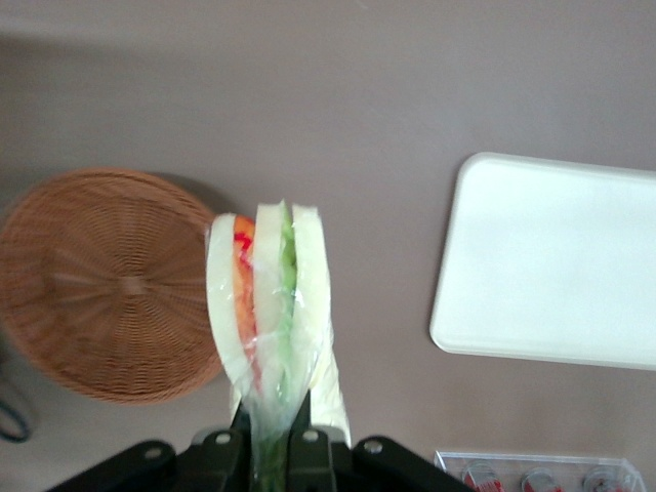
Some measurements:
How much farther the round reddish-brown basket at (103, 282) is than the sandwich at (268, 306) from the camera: 14.2 inches.
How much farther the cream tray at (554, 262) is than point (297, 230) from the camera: 14.7 inches.
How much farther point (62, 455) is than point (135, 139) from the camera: 4.0 inches.
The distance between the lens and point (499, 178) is 19.5 inches.
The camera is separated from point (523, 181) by 19.6 inches.
